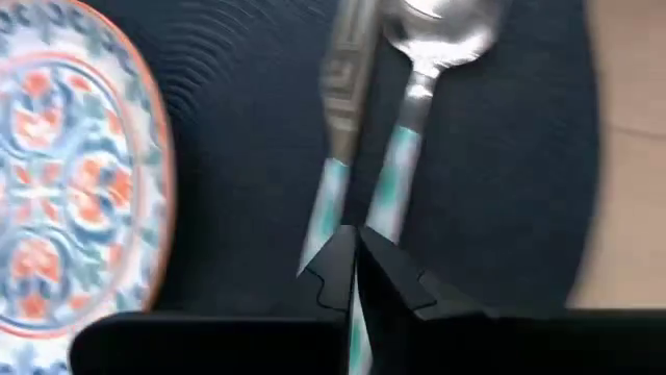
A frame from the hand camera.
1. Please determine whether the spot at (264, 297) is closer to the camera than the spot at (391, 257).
No
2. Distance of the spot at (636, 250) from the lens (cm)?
11.8 cm
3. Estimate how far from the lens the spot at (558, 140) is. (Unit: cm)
12.4 cm
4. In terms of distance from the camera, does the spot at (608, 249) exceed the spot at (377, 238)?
Yes
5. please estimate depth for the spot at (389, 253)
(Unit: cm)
8.3 cm
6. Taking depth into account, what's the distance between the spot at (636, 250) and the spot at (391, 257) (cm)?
9.9 cm
